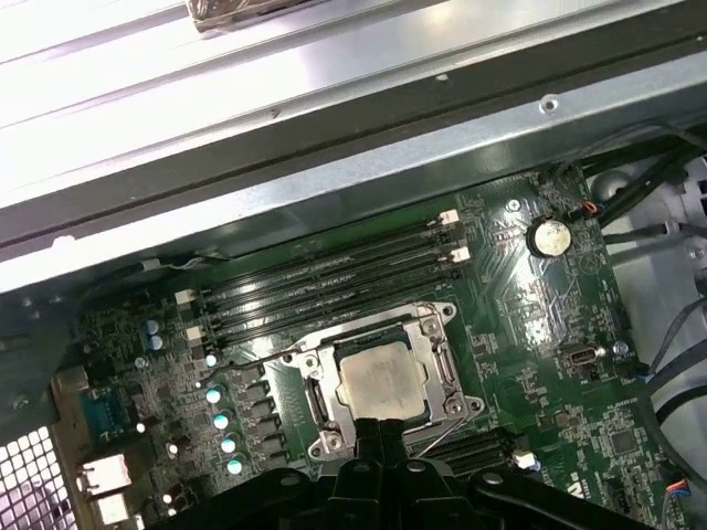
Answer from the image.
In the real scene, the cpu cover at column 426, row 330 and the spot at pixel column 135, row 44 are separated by 25.2 cm, point to point.
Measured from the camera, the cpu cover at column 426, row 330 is 24.0 cm away.
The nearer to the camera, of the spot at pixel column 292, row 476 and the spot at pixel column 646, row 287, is the spot at pixel column 292, row 476.
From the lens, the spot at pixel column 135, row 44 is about 27.4 cm away.
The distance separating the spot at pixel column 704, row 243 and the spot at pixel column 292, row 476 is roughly 27.0 cm.
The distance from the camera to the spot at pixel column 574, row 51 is 9.7 cm.
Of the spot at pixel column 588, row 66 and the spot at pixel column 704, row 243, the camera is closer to the spot at pixel column 588, row 66.
